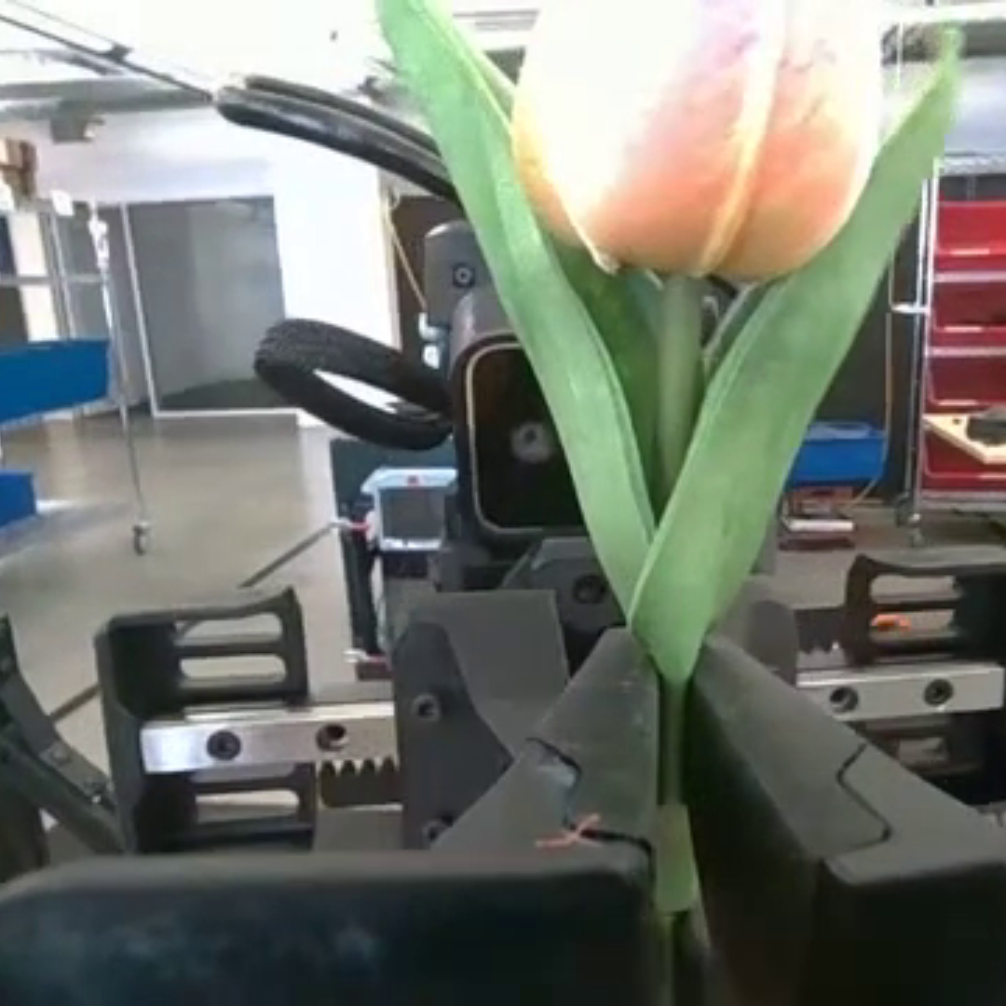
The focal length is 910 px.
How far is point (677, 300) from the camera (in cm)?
9.3
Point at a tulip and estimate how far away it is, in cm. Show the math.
Pixel: (702, 101)
Edge pixels: (515, 139), (876, 139)
Span in pixels = 876 − 515 = 361 px
True span ≈ 3.5 cm
Depth = focal length × true span / span in pixels = 910 × 3.5 / 361 = 8.8 cm
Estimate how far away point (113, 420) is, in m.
5.108
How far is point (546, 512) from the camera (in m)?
0.188
